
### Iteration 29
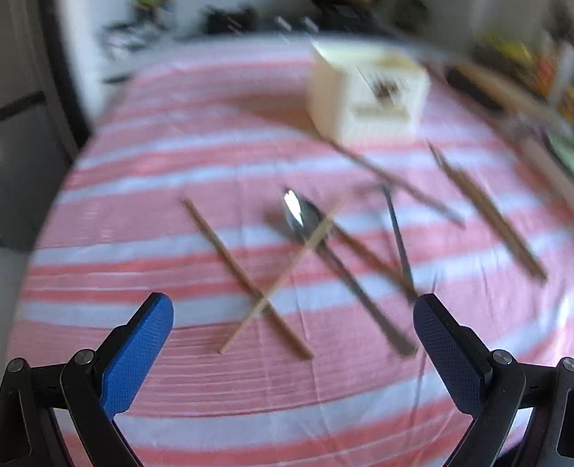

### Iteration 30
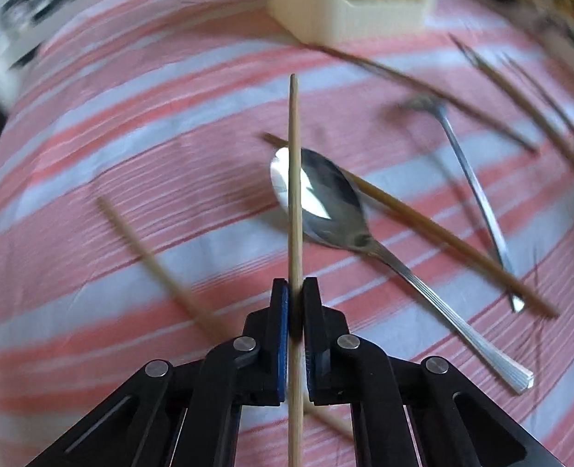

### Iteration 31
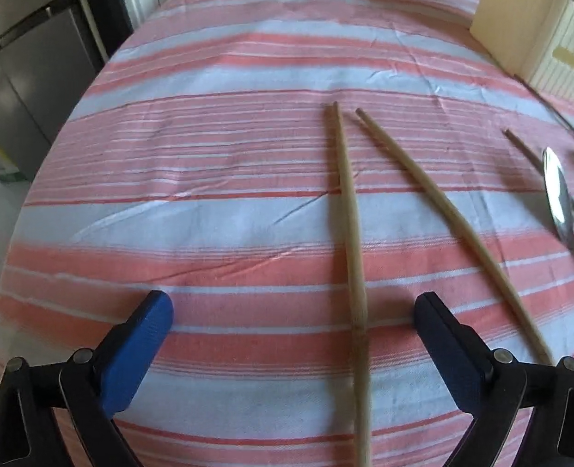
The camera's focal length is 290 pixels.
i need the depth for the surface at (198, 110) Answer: 6.4 in.
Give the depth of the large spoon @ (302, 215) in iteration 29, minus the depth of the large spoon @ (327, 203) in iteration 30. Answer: 5.8 in.
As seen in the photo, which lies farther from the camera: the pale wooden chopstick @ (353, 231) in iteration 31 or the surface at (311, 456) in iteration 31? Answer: The pale wooden chopstick @ (353, 231) in iteration 31.
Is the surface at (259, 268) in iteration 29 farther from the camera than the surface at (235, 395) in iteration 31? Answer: Yes.
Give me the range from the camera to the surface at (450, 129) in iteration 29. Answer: 18.4 in.
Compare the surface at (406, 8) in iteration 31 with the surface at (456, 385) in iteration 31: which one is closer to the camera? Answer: The surface at (456, 385) in iteration 31.
